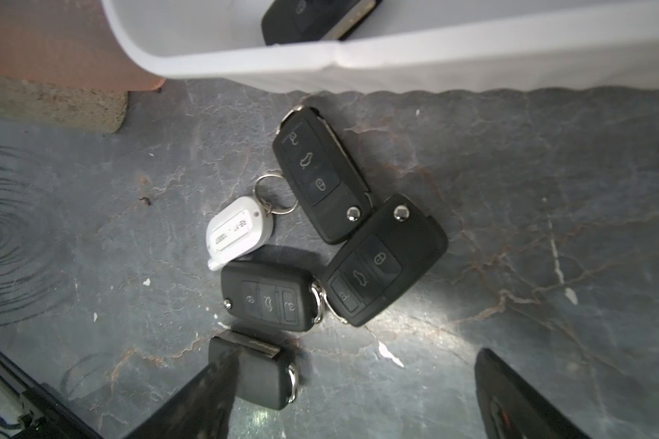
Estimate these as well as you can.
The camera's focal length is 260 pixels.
How wide is the white tag where the fingers would close on it? In mm, please.
30
